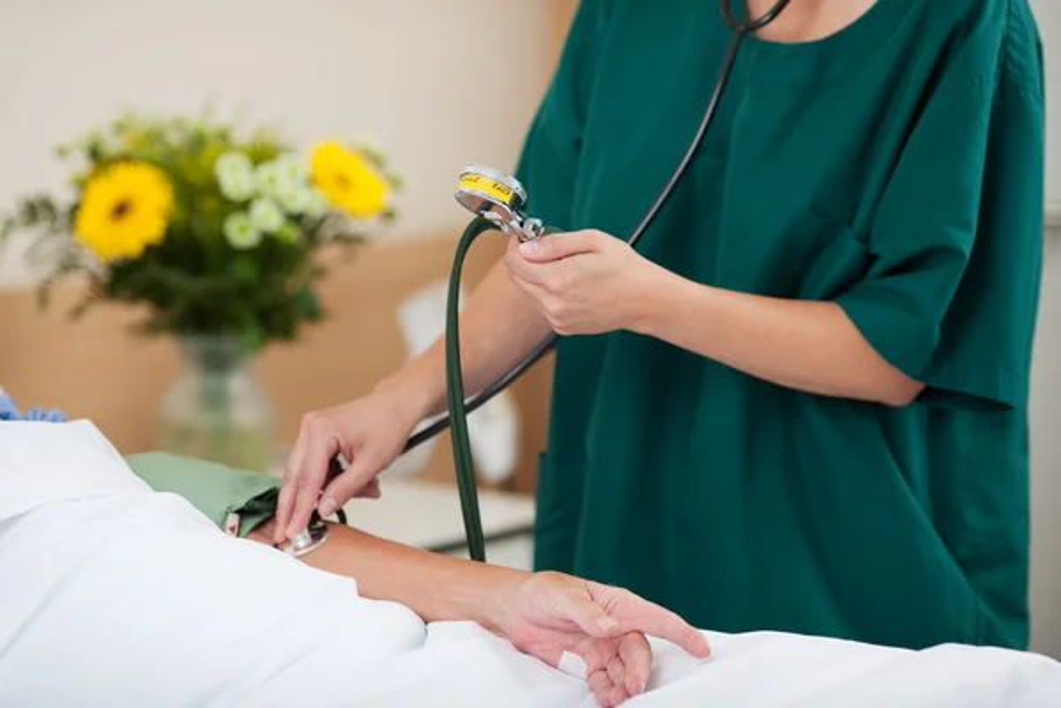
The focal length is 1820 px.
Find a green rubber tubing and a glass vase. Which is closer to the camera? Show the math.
Green rubber tubing: at (460, 397), depth: about 141.4 cm
Glass vase: at (218, 406), depth: about 227.8 cm
Comparison: 141.4 < 227.8
Closer: green rubber tubing
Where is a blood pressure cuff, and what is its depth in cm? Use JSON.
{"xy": [216, 489], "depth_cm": 152.6}
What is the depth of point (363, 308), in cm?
284.3
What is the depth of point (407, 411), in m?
1.558
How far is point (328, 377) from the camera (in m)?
2.828
